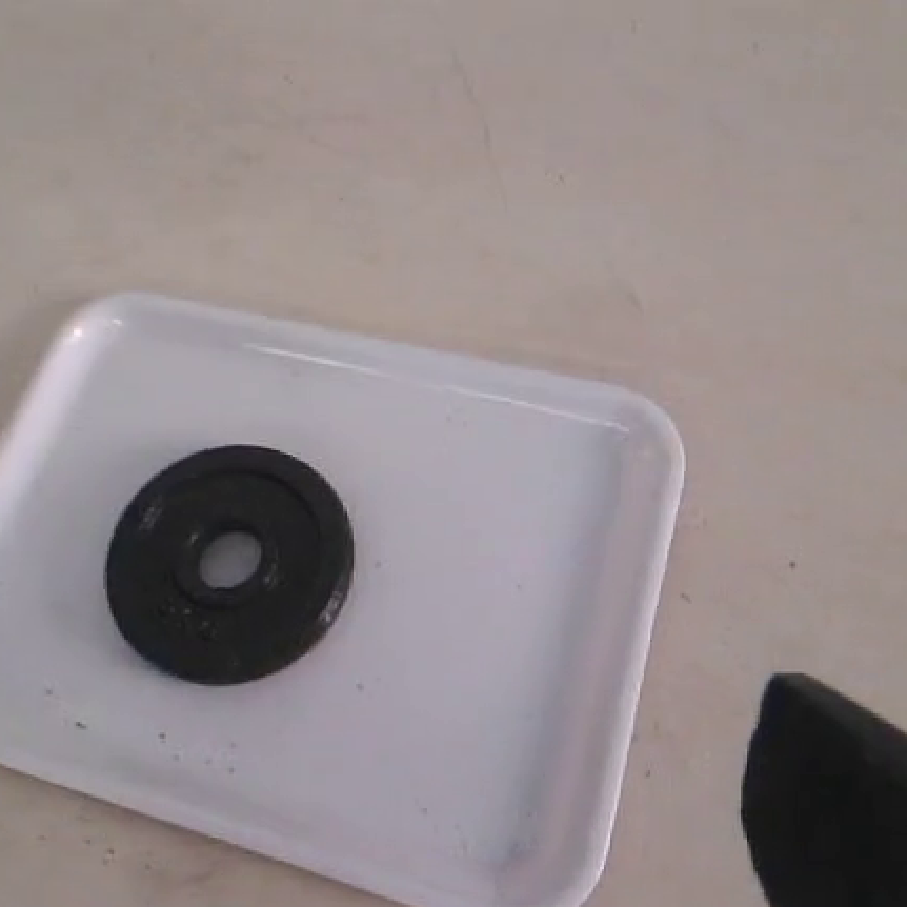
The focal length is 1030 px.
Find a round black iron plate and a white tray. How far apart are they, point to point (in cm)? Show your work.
Round black iron plate: at (205, 632), depth ~ 36.5 cm
White tray: at (430, 762), depth ~ 34.4 cm
Difference across the image ~ 8.7 cm
Depth difference = 36.5 - 34.4 = 2.1 cm
Distance = sqrt(difference across the image**2 + depth difference**2) = sqrt(8.7**2 + 2.1**2) = 8.9 cm
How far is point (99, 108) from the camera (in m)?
0.523
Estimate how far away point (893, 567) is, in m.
0.351
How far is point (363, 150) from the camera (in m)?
0.483
